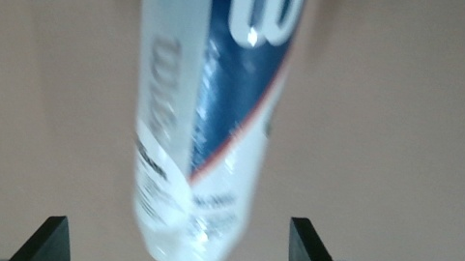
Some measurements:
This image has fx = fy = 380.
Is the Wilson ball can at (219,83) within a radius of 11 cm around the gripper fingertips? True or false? True.
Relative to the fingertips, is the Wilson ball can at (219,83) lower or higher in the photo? Higher.
